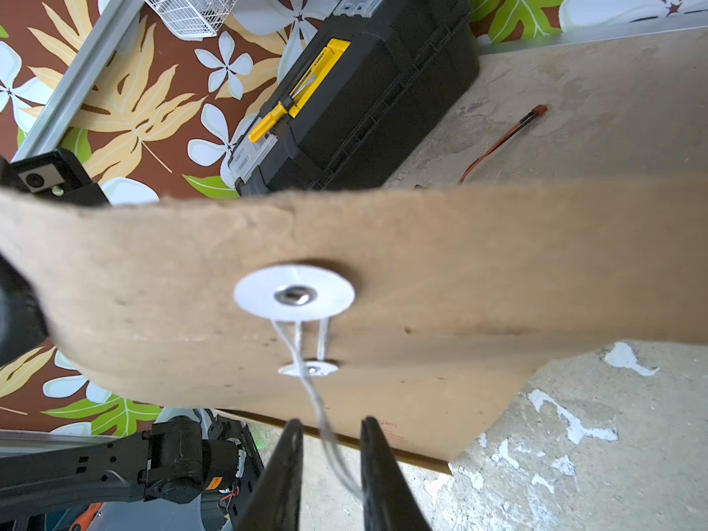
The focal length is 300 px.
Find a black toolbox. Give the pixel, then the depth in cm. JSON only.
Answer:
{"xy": [365, 92], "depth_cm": 41.6}

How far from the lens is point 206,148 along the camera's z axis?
0.55m

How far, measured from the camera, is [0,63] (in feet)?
1.16

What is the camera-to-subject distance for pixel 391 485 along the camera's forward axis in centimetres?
6.7

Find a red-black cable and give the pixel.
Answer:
(498, 147)

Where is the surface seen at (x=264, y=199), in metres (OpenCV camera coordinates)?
(-0.015, -0.010, 0.047)

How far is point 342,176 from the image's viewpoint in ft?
1.53

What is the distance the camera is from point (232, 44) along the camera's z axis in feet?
1.70

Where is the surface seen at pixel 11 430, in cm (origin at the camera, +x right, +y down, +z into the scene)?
(-64.3, 28.8, 50.2)

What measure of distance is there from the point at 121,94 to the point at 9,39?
12.6 cm

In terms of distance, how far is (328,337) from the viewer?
0.08 meters

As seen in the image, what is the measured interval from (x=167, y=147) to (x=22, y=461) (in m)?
0.45

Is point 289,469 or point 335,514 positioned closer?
point 289,469

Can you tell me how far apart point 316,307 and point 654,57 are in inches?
19.43

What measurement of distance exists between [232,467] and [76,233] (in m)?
0.51

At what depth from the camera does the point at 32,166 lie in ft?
0.42

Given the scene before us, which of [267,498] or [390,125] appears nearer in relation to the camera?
[267,498]

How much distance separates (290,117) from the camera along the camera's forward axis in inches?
16.93

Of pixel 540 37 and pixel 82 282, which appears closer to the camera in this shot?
pixel 82 282
